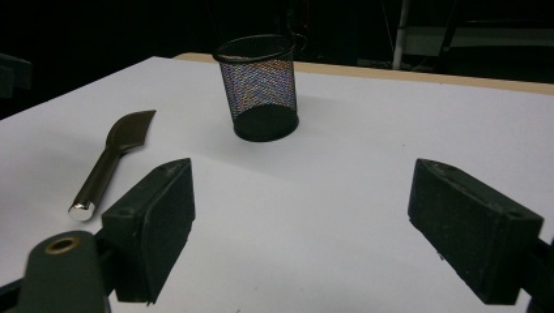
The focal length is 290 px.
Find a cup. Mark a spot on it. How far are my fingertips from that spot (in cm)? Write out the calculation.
Where the fingertips would meet: pixel (298, 172), depth ≈ 11.2 cm
Cup: pixel (255, 74), depth ≈ 28.3 cm
Forward = object depth - fingertip depth = 28.3 - 11.2 = 17.1 cm
Right of the fingertips ≈ -3.0 cm
Down from the fingertips ≈ -8.7 cm
Distance = sqrt(forward^2 + right^2 + down^2) = sqrt(17.1^2 + (-3.0)^2 + (-8.7)^2) = 19.4 cm
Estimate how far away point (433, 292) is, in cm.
17.8
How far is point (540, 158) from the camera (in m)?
0.26
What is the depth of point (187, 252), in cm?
22.2
